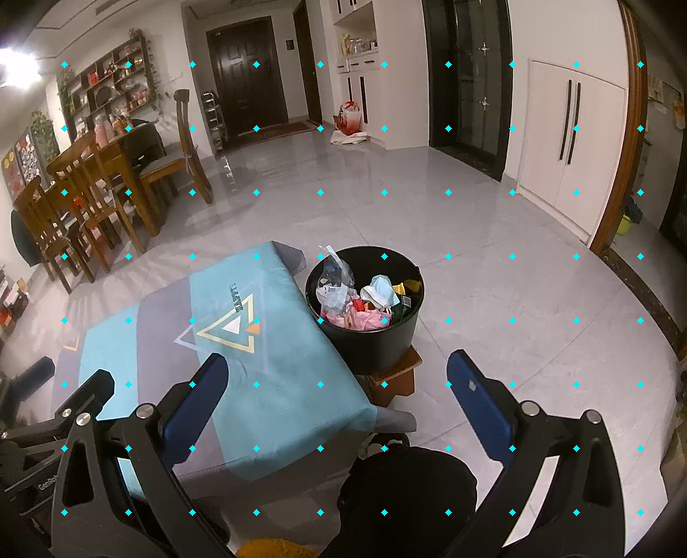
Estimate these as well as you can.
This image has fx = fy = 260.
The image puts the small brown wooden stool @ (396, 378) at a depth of 1.9 feet.
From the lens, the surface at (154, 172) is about 4.6 feet away.
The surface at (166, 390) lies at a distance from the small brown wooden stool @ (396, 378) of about 1.7 feet.
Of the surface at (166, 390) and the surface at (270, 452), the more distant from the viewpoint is the surface at (166, 390).
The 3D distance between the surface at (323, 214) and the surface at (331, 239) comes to 0.8 feet.
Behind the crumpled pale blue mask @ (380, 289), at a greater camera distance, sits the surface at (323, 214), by 3.0 feet.
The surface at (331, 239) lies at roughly 4.1 feet from the camera.
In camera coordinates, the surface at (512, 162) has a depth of 4.6 feet.
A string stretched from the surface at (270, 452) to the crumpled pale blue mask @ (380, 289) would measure 1.2 feet.
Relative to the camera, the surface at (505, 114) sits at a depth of 4.2 feet.
